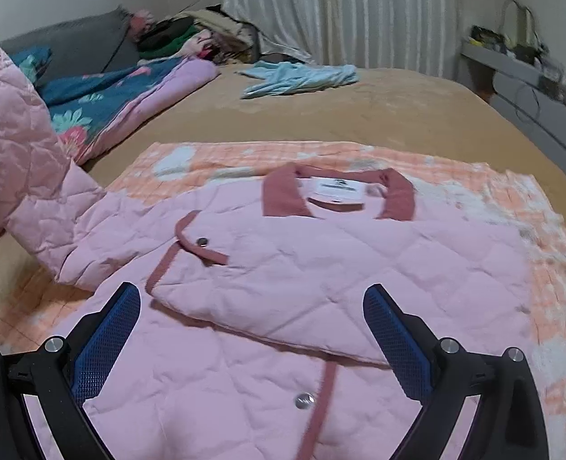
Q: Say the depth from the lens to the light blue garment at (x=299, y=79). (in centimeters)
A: ~89.9 centimeters
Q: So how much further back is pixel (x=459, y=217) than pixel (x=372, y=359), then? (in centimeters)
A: ~13.8 centimeters
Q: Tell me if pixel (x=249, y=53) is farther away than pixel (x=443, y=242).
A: Yes
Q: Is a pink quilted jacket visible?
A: Yes
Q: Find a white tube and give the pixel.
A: I can't answer that: there isn't a white tube in the photo.
